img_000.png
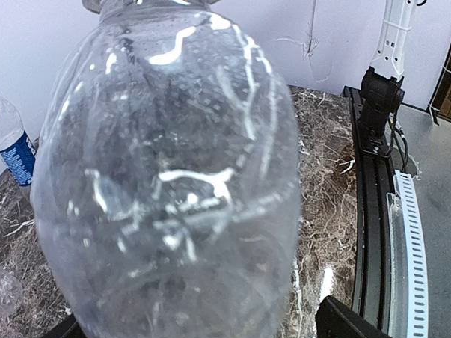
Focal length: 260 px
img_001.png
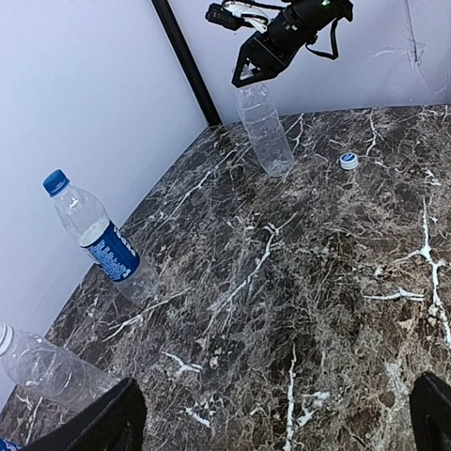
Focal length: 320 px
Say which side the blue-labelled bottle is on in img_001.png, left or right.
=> Left
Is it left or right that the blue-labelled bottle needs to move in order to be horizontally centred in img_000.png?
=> Right
